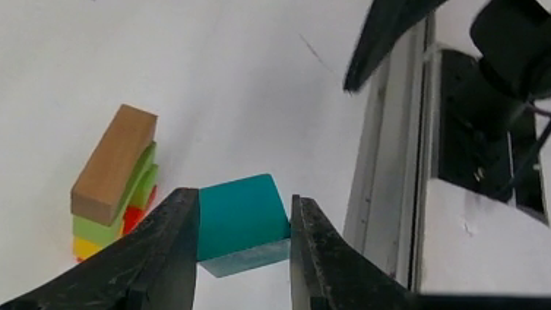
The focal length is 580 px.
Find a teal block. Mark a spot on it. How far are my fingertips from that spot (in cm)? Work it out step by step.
Where the fingertips would meet: pixel (242, 209), depth ≈ 14.9 cm
Teal block: pixel (244, 231), depth ≈ 15.4 cm
Forward = object depth - fingertip depth = 15.4 - 14.9 = 0.5 cm
Right of the fingertips ≈ 0.0 cm
Down from the fingertips ≈ 0.6 cm
Total distance = √(forward² + right² + down²) = √(0.5² + 0.0² + 0.6²) = 0.8 cm
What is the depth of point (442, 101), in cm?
58.3
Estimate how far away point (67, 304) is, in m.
0.077
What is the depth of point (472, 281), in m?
0.454
